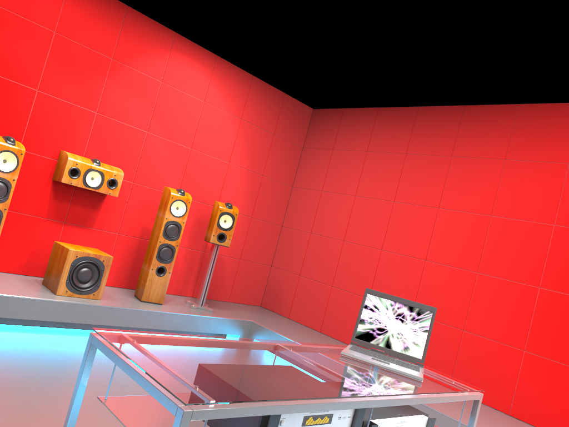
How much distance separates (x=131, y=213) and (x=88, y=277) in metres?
0.97

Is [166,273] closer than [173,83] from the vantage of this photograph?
Yes

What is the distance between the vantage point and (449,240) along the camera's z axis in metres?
4.42

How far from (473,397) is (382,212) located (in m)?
3.04

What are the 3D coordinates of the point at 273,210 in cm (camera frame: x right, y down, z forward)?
(-14, -3, 587)

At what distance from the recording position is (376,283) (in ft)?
15.9

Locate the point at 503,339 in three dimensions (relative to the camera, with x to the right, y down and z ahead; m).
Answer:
(1.73, 1.00, 3.90)

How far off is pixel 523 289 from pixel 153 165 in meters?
3.44

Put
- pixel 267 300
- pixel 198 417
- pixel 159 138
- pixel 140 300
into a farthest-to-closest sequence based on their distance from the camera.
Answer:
1. pixel 267 300
2. pixel 159 138
3. pixel 140 300
4. pixel 198 417

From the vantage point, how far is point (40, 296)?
356 cm

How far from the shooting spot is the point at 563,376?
11.7 feet

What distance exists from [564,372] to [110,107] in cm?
423

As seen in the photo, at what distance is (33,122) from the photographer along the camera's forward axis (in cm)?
401

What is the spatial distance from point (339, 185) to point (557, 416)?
296cm

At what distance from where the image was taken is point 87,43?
420 cm

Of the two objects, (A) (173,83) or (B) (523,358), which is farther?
(A) (173,83)

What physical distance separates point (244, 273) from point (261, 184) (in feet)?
3.44

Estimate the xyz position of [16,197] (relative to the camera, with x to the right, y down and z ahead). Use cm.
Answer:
(-218, -13, 400)

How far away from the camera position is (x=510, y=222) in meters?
4.07

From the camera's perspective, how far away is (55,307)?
11.7 feet

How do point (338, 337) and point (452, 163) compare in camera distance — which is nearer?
point (452, 163)

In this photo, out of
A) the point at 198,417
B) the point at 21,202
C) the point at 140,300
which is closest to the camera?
the point at 198,417

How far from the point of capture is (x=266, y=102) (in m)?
5.58
